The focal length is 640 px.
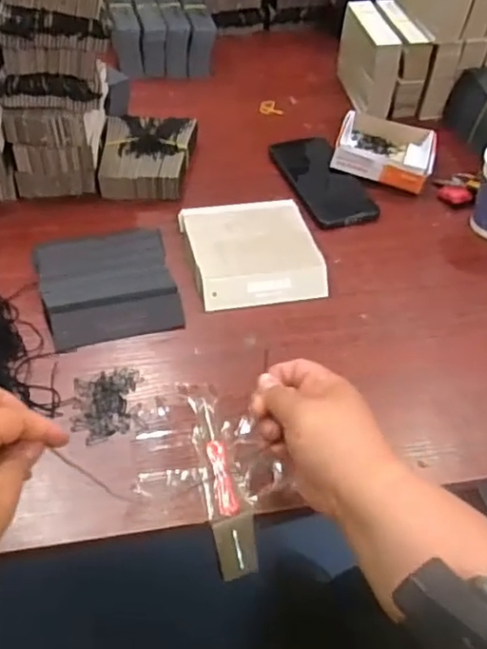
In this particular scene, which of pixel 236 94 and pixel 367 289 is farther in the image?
pixel 236 94

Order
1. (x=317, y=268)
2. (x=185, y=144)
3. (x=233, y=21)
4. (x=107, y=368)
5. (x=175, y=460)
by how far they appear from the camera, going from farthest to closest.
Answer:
(x=233, y=21)
(x=185, y=144)
(x=317, y=268)
(x=107, y=368)
(x=175, y=460)

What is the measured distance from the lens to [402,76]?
0.85m

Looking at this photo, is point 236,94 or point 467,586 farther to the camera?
point 236,94

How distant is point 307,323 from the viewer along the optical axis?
0.65 m

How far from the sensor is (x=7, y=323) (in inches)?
23.18

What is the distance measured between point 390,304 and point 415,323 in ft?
0.10

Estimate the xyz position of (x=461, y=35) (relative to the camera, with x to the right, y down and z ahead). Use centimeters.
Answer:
(26.5, -35.5, 81.4)

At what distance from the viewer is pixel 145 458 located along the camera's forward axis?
52.7 centimetres

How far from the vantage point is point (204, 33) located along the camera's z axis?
909 millimetres

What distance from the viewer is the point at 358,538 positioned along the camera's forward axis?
0.41 meters

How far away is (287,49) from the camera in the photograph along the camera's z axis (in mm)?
1017

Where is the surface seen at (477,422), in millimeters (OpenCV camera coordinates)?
(204, 86, 596)

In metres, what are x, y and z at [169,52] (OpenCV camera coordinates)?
(-0.109, -0.398, 0.923)

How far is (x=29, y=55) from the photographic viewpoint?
61.6 cm

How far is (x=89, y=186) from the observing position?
2.403 ft

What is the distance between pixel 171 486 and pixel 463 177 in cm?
52.6

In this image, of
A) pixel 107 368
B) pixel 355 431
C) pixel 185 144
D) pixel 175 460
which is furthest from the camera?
pixel 185 144

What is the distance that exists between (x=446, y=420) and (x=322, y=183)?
33.6 cm

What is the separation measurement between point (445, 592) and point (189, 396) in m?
0.29

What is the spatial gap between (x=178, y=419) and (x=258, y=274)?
17.4 cm

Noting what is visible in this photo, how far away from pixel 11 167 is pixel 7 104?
7.4cm

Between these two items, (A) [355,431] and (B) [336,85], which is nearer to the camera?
(A) [355,431]
